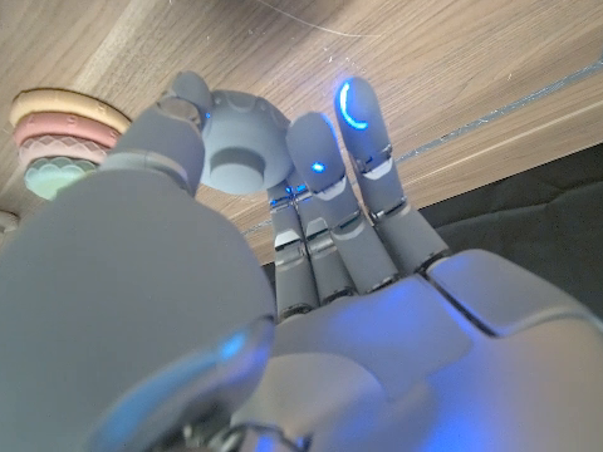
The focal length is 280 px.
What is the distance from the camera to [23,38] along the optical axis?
225mm

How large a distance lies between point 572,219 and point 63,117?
729 mm

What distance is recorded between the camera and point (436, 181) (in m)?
0.519

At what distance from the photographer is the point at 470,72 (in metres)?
0.284

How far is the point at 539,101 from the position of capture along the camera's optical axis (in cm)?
33.6

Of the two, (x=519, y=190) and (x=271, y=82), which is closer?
(x=271, y=82)

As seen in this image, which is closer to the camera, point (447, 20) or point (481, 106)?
point (447, 20)

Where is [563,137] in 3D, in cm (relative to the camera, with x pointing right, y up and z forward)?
(43.4, 13.5, 42.4)

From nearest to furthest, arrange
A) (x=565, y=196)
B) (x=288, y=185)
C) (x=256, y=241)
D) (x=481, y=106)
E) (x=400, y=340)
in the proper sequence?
1. (x=400, y=340)
2. (x=288, y=185)
3. (x=481, y=106)
4. (x=565, y=196)
5. (x=256, y=241)

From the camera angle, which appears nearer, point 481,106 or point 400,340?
point 400,340

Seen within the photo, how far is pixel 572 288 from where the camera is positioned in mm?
444

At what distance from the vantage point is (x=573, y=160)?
0.482 meters

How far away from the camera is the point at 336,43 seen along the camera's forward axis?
0.244 meters

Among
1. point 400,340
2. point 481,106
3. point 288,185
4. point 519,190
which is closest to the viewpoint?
point 400,340

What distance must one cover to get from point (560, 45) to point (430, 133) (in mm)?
152

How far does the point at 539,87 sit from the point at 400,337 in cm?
40.7

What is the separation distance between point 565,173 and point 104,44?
699mm

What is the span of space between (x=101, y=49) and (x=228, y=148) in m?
0.183

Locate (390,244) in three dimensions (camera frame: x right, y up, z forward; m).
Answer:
(0.035, -0.007, 0.106)

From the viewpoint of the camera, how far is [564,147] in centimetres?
45.5

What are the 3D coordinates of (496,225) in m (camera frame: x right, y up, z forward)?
(0.405, 0.001, 0.540)

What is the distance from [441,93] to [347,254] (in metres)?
0.289

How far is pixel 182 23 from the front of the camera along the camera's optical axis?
222mm
